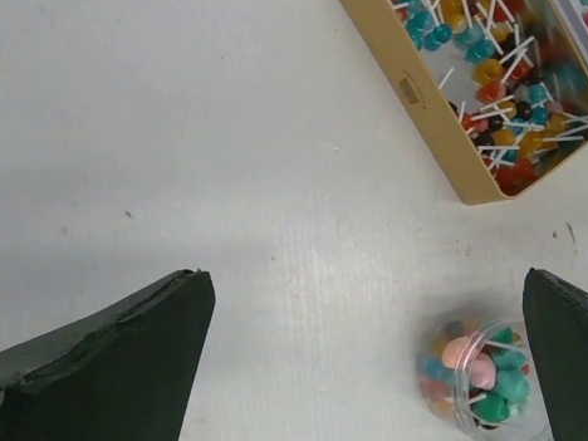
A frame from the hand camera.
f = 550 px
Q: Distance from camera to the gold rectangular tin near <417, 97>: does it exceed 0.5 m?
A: no
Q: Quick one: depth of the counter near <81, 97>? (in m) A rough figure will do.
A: Roughly 0.34 m.
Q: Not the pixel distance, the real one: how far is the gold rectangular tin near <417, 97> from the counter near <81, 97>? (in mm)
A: Estimated: 207 mm.
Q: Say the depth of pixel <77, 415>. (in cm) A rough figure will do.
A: I'd say 9 cm.
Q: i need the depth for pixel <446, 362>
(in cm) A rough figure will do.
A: Approximately 34 cm.
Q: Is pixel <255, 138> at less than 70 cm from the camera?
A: yes
